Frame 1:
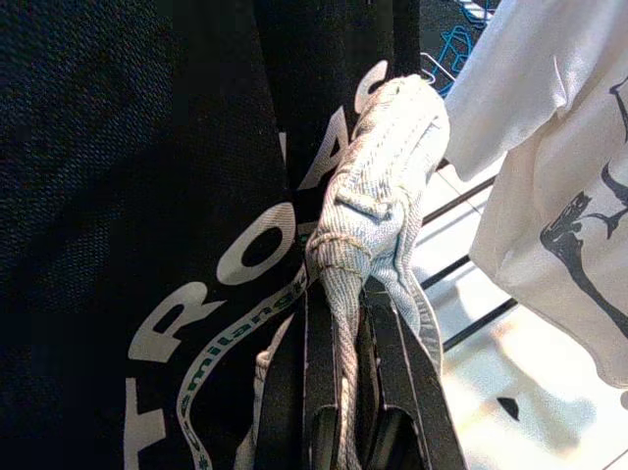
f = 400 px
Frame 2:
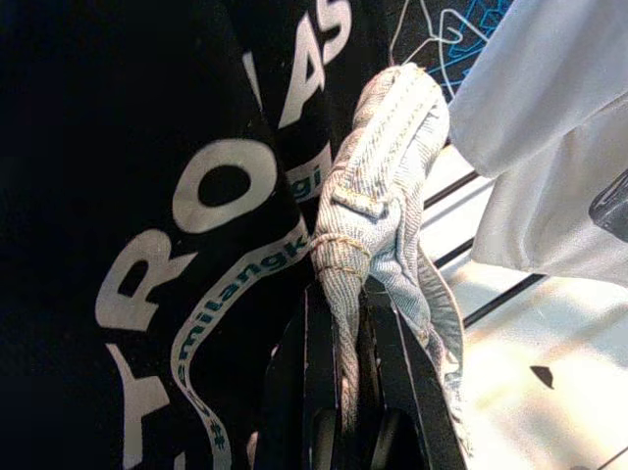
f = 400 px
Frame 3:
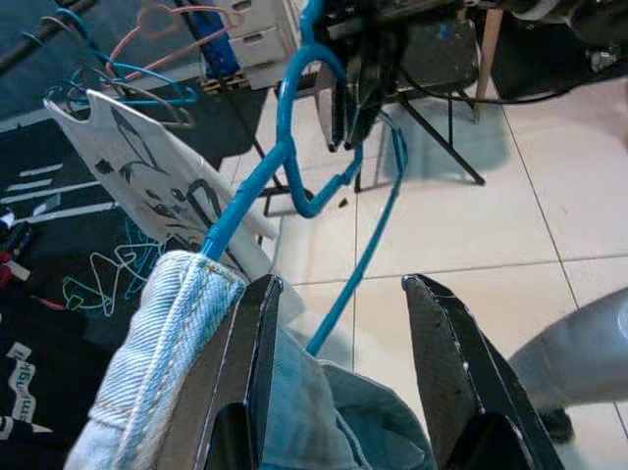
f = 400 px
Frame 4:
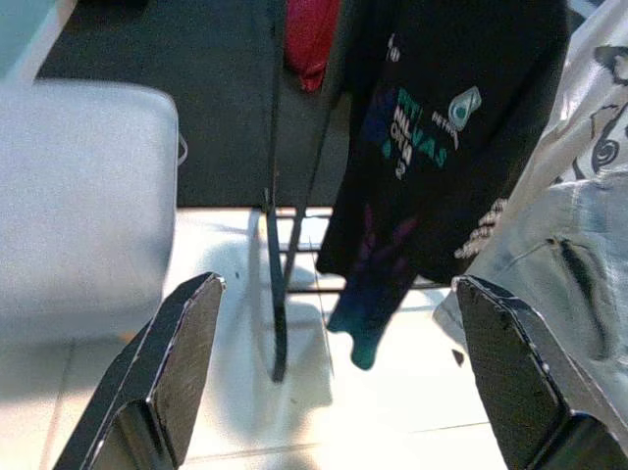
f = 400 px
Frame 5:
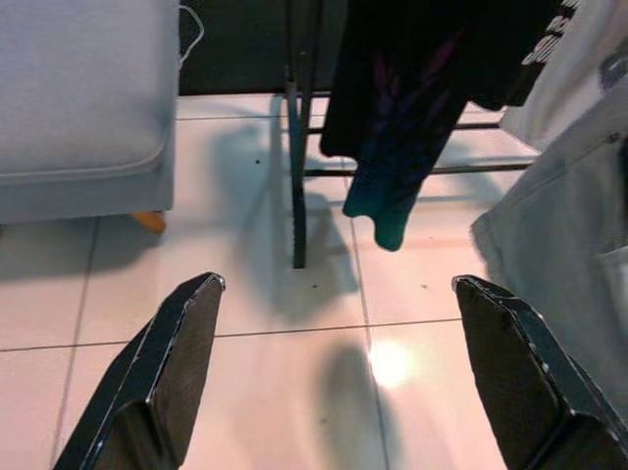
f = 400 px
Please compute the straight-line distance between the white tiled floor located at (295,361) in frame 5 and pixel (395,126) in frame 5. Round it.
18 inches
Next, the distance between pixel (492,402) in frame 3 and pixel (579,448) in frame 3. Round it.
39 inches
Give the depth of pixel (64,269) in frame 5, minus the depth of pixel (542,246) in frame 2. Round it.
9 inches
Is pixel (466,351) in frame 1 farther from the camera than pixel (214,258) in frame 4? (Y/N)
N
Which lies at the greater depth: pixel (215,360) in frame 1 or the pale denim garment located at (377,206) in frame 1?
Pixel (215,360) in frame 1
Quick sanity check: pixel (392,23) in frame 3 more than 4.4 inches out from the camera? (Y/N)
Y
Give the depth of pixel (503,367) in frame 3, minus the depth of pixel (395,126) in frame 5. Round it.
-17 inches
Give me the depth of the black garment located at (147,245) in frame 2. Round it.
4 inches
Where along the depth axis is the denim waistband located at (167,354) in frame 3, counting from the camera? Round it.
3 inches
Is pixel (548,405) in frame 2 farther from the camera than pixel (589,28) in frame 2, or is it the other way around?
Pixel (548,405) in frame 2
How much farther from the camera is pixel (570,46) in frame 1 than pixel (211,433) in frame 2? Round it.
8 inches
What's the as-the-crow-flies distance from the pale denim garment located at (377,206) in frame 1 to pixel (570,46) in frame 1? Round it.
15 inches
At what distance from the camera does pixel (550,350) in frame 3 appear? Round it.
17 inches
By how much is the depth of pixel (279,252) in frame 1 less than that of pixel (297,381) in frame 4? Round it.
29 inches
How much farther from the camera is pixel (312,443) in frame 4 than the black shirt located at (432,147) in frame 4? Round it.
12 inches
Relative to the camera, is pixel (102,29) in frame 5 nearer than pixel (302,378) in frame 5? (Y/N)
Y
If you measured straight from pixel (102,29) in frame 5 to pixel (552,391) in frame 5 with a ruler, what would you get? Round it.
29 inches
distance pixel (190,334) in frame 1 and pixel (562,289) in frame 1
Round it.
21 inches
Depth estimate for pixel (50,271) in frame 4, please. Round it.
23 inches
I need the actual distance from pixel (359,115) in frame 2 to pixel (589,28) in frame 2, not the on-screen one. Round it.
14 inches
